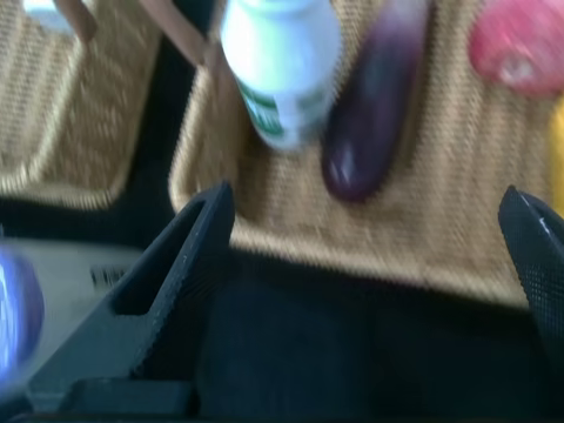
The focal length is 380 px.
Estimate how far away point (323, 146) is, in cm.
21.9
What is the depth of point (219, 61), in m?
0.199
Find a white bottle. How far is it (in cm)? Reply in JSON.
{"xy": [282, 40], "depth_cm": 13.8}
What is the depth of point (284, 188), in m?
0.255
